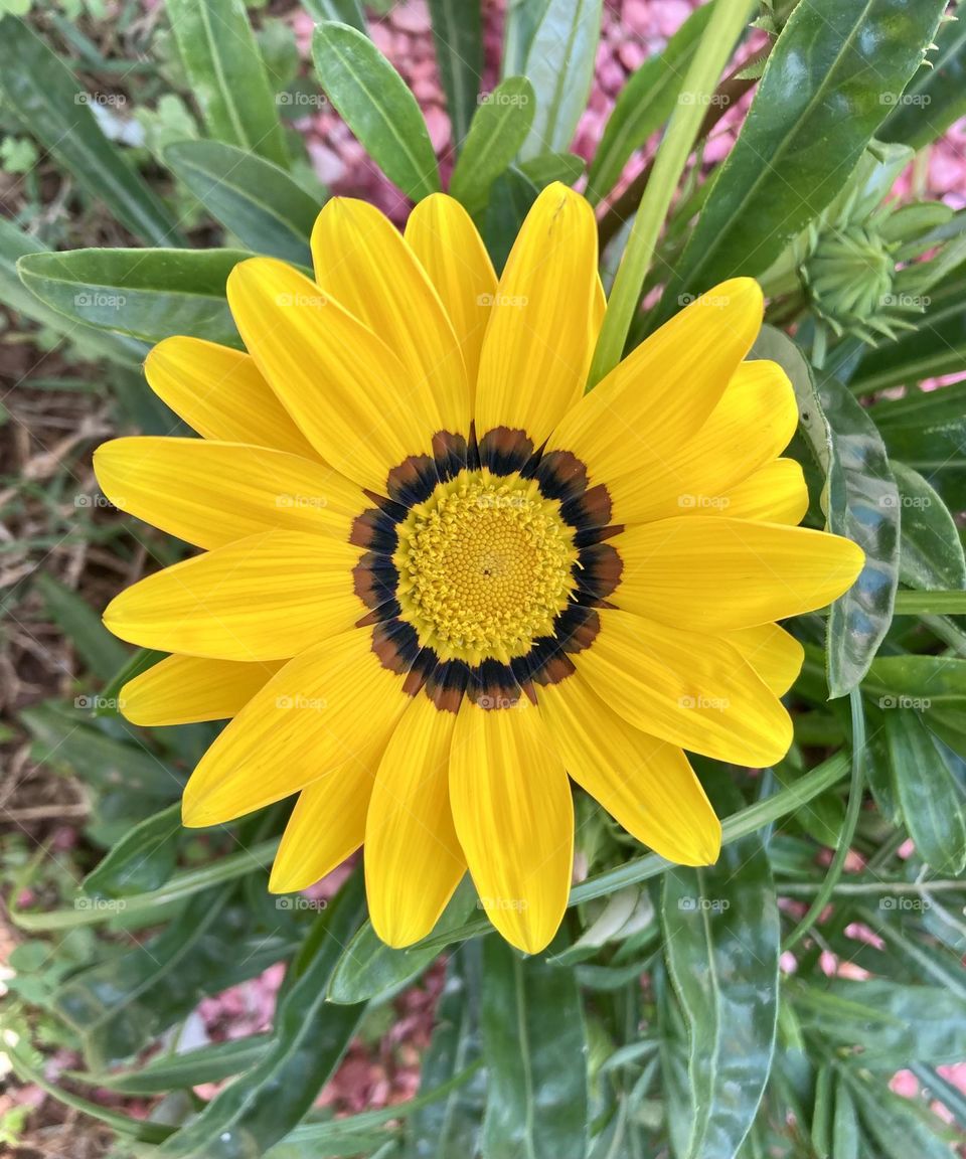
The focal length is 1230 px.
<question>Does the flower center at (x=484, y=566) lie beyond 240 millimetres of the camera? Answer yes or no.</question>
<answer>No.</answer>
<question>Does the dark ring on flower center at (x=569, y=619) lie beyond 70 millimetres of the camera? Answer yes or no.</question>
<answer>Yes.</answer>
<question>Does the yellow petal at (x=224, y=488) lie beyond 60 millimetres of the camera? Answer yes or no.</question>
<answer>Yes.</answer>
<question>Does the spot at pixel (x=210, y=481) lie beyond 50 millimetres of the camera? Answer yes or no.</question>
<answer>Yes.</answer>
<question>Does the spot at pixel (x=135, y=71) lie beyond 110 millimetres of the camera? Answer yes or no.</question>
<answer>Yes.</answer>
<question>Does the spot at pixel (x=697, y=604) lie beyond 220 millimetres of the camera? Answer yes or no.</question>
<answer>No.</answer>
